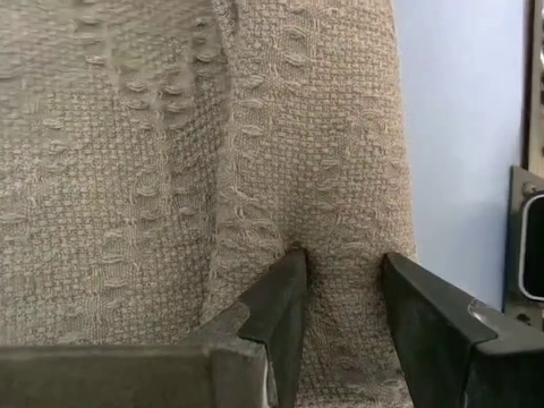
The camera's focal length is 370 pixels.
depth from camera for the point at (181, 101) ~128 millimetres.
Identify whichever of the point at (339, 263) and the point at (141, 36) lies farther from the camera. The point at (141, 36).
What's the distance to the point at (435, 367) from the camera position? ~67 millimetres.
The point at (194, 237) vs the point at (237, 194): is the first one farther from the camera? Yep.
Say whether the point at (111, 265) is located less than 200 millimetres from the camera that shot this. Yep.
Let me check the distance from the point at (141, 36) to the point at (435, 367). ~127 millimetres.
